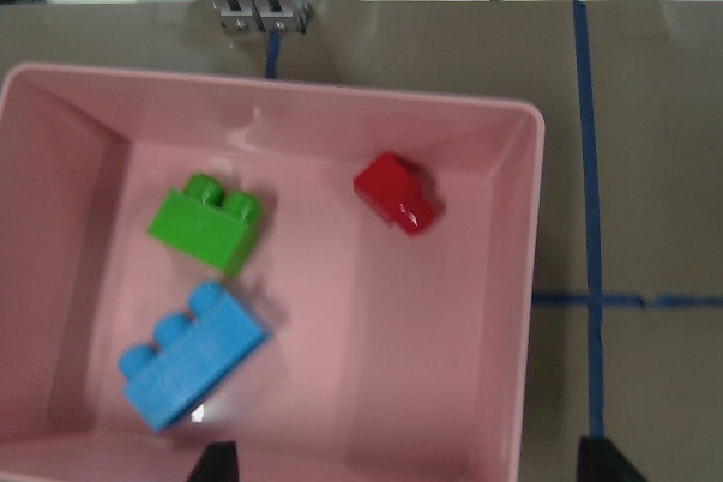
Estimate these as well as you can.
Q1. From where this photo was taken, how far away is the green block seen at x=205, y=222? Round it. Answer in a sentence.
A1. The camera is 0.39m from the green block seen at x=205, y=222.

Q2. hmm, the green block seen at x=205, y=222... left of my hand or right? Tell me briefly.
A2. Should be left.

